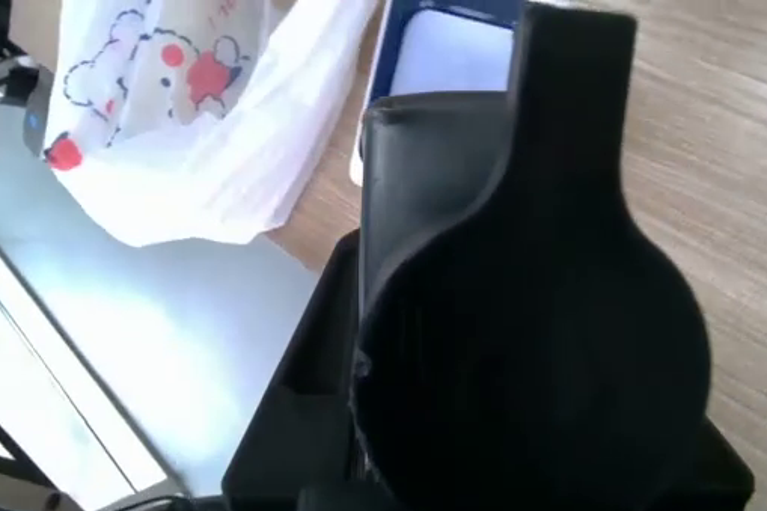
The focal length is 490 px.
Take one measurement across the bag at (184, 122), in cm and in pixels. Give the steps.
Physical span ≈ 19.3 cm
Edge pixels: (48, 122), (335, 122)
Span in the image = 335 - 48 = 287 px
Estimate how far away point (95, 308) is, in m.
1.889
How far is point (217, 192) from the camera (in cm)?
28.8
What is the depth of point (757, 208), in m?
0.198
